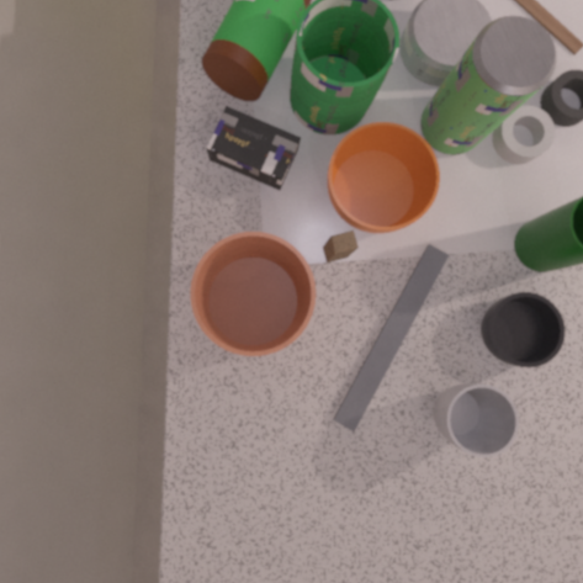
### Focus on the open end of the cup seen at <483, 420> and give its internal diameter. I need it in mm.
57

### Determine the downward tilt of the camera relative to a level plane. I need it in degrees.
82

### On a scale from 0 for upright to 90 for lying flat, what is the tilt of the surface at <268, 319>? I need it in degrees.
90

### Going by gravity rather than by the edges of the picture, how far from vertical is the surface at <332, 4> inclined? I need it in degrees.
0

